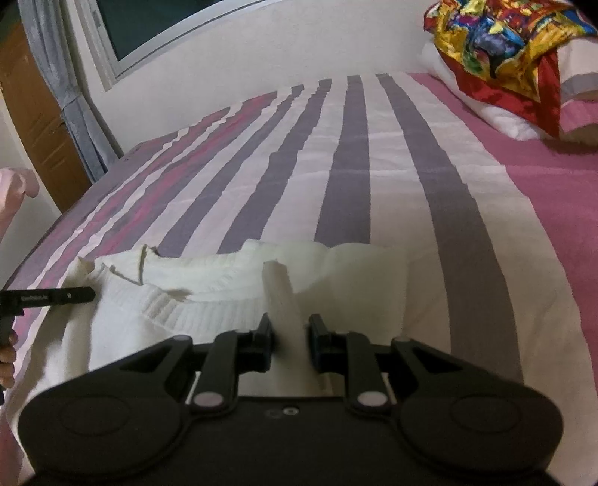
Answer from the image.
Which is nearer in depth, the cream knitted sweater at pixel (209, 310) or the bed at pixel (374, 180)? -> the cream knitted sweater
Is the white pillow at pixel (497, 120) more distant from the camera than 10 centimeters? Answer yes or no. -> yes
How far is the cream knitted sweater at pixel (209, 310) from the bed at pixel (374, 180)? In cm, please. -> 21.5 centimeters
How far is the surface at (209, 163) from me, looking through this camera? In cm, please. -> 51.1 centimeters
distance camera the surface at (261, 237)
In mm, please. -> 268 millimeters
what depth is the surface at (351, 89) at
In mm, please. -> 673 millimeters
